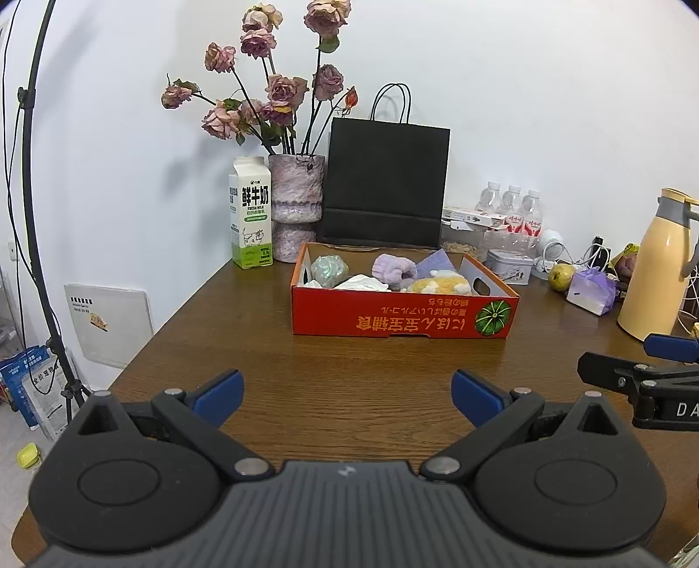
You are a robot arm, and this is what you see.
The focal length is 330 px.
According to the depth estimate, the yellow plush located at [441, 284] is 47.3 centimetres from the camera.
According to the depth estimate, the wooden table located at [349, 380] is 35.7 centimetres from the camera.
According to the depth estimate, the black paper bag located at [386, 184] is 65.4 centimetres from the camera.
